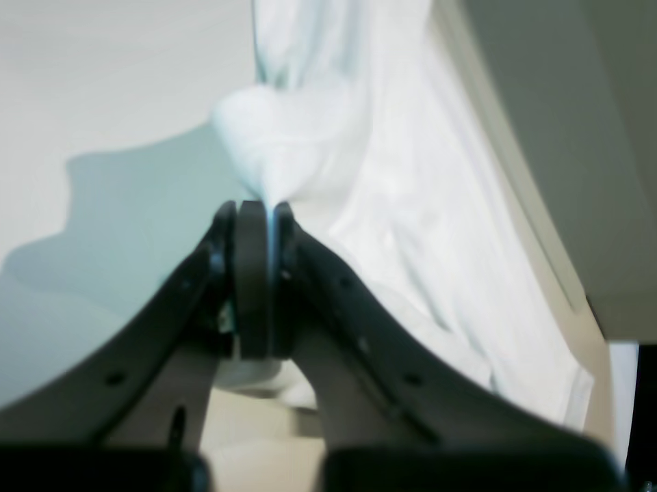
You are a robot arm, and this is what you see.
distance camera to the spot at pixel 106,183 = 16.8 cm.
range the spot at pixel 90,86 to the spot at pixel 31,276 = 9.2 cm.
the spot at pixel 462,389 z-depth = 6.0 cm.
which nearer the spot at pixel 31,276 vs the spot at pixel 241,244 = The spot at pixel 241,244.
